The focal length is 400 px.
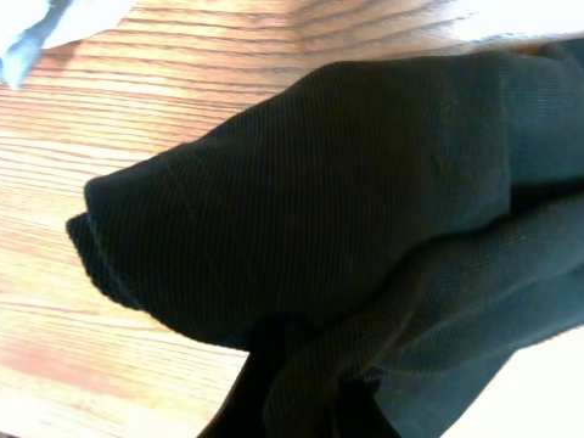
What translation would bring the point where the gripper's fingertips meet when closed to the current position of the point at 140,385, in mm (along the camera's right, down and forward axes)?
(-156, 135, 309)

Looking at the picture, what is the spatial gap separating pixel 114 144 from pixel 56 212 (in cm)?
9.5

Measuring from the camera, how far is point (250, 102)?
234 millimetres

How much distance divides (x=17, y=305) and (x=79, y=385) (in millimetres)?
110

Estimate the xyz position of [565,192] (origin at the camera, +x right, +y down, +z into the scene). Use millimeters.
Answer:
(127, -12, 178)

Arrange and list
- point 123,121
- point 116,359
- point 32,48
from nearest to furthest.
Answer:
point 32,48
point 123,121
point 116,359

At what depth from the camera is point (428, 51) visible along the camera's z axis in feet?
0.64

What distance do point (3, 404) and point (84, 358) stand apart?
207 mm

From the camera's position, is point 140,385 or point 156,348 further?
point 140,385

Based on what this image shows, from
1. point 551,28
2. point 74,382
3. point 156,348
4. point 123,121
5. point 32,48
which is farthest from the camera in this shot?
point 74,382

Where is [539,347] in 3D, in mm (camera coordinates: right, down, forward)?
(164, 85, 254)

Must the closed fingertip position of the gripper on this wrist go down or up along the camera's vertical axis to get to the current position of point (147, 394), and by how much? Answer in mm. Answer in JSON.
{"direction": "down", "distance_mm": 147}

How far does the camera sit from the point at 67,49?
0.828 feet

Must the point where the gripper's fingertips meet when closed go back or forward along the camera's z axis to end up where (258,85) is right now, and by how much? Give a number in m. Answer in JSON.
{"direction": "forward", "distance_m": 0.133}

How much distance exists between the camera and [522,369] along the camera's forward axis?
0.872 ft

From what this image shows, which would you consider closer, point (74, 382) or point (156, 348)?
point (156, 348)

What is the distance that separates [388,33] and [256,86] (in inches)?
3.09

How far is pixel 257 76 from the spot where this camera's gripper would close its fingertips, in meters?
0.18

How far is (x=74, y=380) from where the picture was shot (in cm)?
43.5

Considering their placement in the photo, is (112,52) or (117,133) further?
(117,133)

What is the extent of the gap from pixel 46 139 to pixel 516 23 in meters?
0.31

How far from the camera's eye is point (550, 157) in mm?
174

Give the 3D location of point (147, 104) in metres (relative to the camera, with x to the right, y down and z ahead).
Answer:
(-0.091, -0.073, 0.254)

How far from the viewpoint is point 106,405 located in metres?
0.44

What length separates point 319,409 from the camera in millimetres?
71

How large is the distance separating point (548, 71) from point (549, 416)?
24.7cm

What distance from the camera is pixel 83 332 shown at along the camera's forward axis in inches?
15.33
